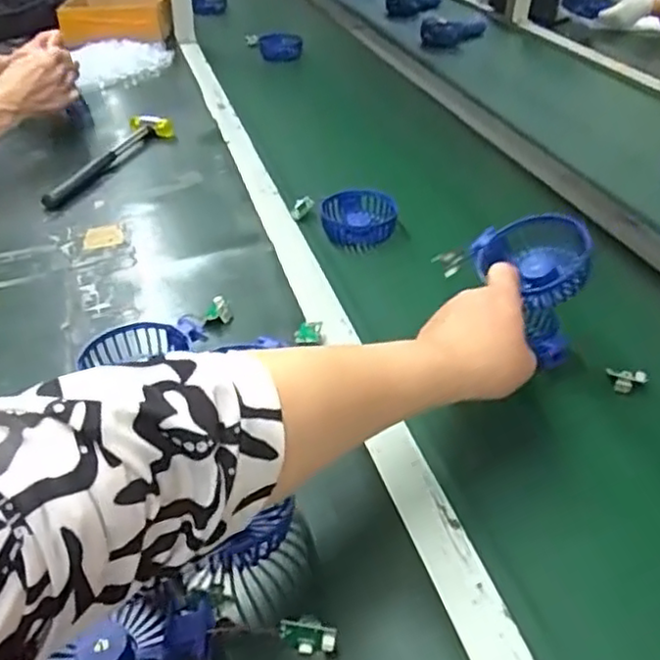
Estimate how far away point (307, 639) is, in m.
0.366
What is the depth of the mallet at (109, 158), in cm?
88.1
